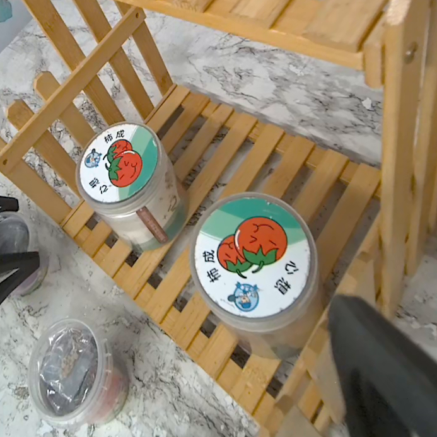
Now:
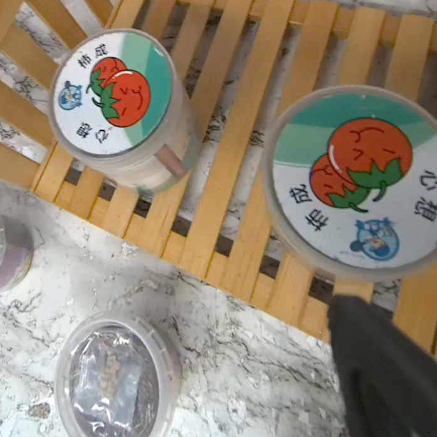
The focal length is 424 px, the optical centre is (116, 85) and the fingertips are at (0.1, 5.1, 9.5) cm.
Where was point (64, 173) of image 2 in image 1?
[86, 220]
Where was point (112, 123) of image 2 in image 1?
[112, 183]
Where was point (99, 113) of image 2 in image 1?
[106, 174]
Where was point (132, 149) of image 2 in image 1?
[119, 202]
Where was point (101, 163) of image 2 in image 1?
[98, 207]
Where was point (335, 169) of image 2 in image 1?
[235, 246]
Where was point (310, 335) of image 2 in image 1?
[228, 394]
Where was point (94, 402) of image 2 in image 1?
[54, 377]
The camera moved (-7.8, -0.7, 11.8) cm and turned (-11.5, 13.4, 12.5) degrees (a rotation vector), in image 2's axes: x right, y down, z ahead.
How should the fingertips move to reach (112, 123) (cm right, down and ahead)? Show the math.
In image 1: (112, 183)
Lens distortion: small
Corrected for the turn = (112, 183) rotated by (11.5, -13.4, -12.5) degrees = (25, 107)
Disparity in x = 25 - 112 = -87 px
Pixels from centre = 25 - 116 = -91 px
Depth = (focal length * move right - pixels from centre * move ahead) / disparity = (424 * (-7.8) - (-91) * 11.8) / (-87) = (-3307.2 - (-1073.8)) / (-87) = -2233.4 / (-87) = 25.7 cm
Right of the camera = (x - centre x) * depth / focal length = (112 - 116) * 25.7 / 424 = -0.2 cm
Down from the camera = (y - centre y) * depth / focal length = (123 - 85) * 25.7 / 424 = 2.3 cm
Offset = (right, down, depth) - fingertips = (-0.2, 2.3, 25.7) - (0.1, 5.1, 9.5) = (-0.3, -2.8, 16.2) cm
Between the fingers? no
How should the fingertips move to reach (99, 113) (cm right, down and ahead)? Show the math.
In image 1: (106, 174)
Lens distortion: small
Corrected for the turn = (106, 174) rotated by (11.5, -13.4, -12.5) degrees = (17, 100)
Disparity in x = 17 - 99 = -82 px
Pixels from centre = 17 - 116 = -99 px
Depth = (focal length * move right - pixels from centre * move ahead) / disparity = (424 * (-7.8) - (-99) * 11.8) / (-82) = (-3307.2 - (-1168.2)) / (-82) = -2139 / (-82) = 26.1 cm
Right of the camera = (x - centre x) * depth / focal length = (99 - 116) * 26.1 / 424 = -1.0 cm
Down from the camera = (y - centre y) * depth / focal length = (113 - 85) * 26.1 / 424 = 1.7 cm
Offset = (right, down, depth) - fingertips = (-1.0, 1.7, 26.1) - (0.1, 5.1, 9.5) = (-1.1, -3.4, 16.6) cm
Between the fingers? no
